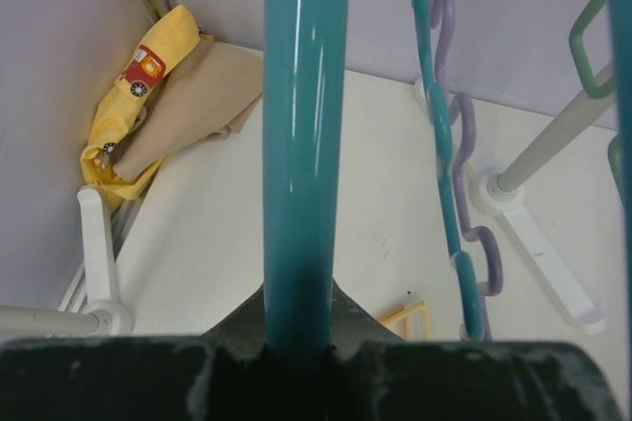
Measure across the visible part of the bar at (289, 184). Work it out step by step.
Actual span ≈ 1.3 cm
Edge pixels: (263, 183), (336, 186)
Span in pixels = √((336 − 263)² + (186 − 183)²) = 73 px
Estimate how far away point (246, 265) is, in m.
0.494
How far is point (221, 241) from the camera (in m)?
0.505
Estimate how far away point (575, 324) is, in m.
0.432
